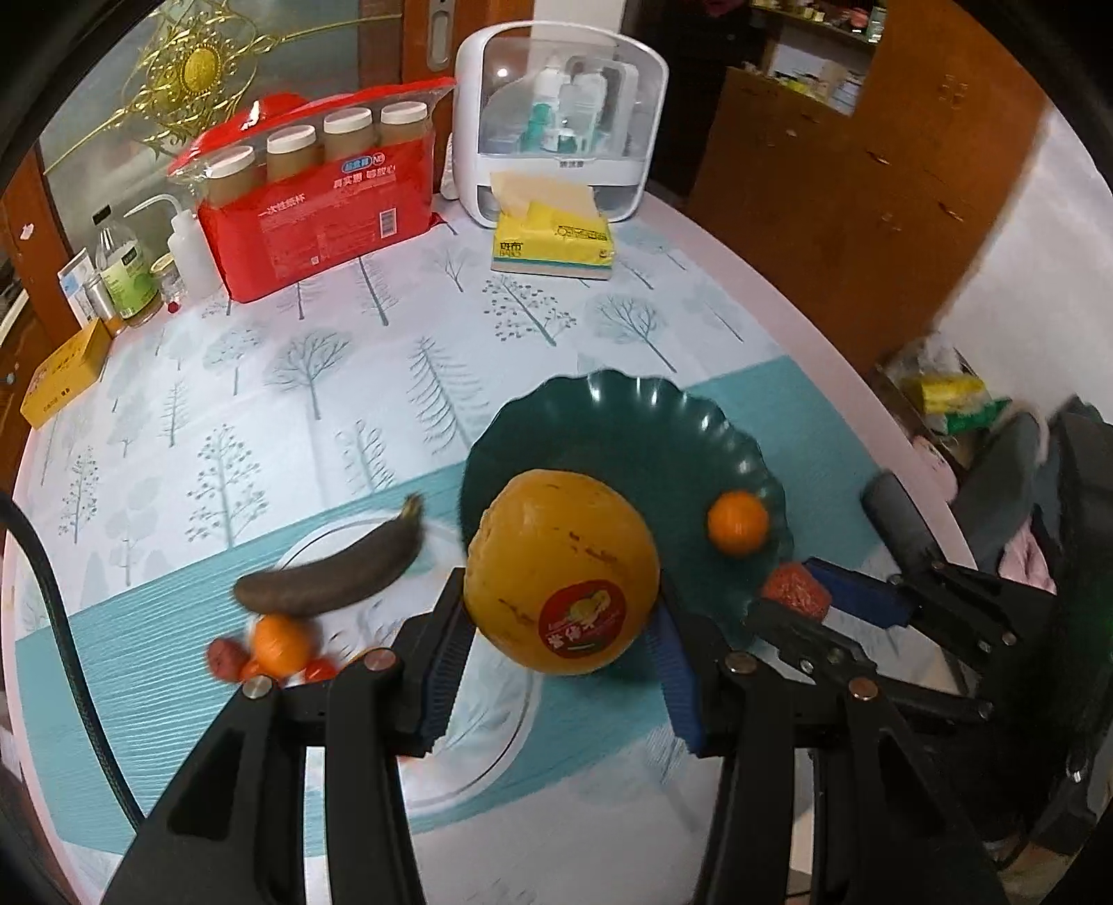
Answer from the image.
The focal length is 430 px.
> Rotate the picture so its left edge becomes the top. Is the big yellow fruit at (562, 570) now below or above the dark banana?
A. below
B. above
A
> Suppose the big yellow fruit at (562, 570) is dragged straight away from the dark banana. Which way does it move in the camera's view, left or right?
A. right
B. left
A
